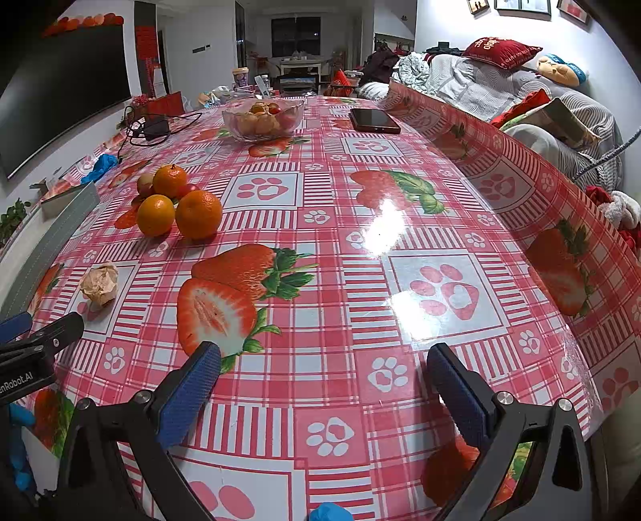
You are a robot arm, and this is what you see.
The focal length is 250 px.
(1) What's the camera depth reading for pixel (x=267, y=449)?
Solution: 8.2 cm
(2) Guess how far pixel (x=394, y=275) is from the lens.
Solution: 14.9 cm
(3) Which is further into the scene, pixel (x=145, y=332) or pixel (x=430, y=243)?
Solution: pixel (x=430, y=243)
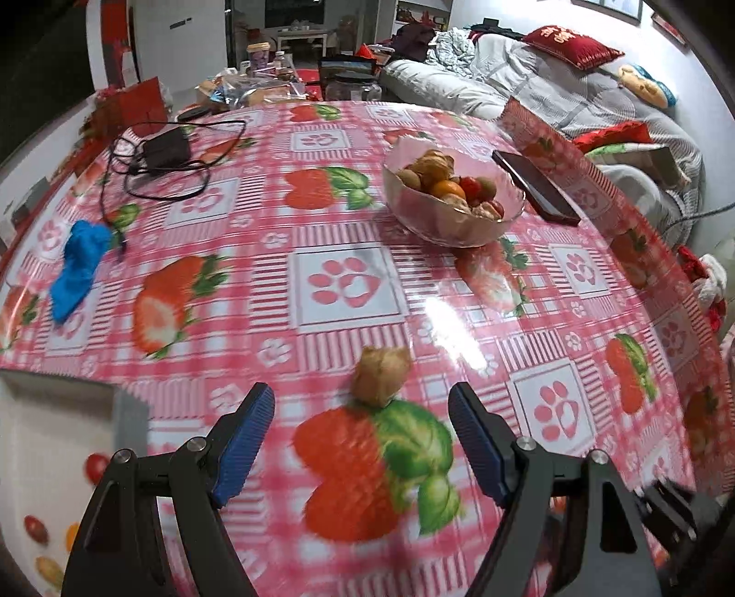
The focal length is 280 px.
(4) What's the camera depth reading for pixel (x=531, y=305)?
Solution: 19.6 cm
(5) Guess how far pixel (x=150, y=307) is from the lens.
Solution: 16.6 cm
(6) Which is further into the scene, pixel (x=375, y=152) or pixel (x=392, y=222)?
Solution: pixel (x=375, y=152)
